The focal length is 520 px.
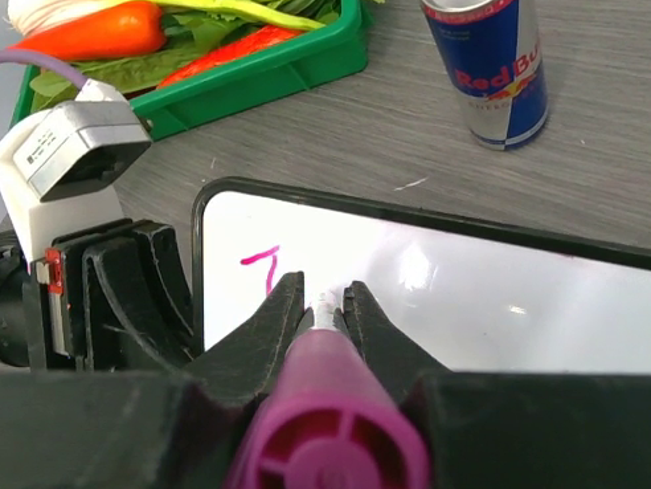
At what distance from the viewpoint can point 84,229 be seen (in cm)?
24.3

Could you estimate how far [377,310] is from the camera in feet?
0.386

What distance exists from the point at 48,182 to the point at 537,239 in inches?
7.49

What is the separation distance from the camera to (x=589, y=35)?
334mm

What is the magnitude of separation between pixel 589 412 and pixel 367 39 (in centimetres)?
42.3

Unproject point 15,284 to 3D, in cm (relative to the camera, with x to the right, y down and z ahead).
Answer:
(-15.0, 1.9, 25.1)

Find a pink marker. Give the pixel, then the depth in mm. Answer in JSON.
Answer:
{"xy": [328, 448], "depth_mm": 48}

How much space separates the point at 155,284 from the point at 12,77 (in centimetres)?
45.5

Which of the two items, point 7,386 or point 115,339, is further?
point 115,339

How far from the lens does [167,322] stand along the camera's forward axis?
252mm

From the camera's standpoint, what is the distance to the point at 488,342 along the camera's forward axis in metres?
0.178

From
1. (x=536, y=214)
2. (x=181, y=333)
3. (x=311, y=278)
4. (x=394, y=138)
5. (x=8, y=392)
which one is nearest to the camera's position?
(x=8, y=392)

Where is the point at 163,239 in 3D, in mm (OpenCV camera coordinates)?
(-81, -3, 260)

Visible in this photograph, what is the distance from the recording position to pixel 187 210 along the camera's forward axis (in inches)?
17.54

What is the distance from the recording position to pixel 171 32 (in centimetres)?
41.9

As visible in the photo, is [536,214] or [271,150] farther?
[271,150]

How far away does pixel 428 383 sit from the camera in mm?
37

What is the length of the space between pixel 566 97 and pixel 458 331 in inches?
8.72
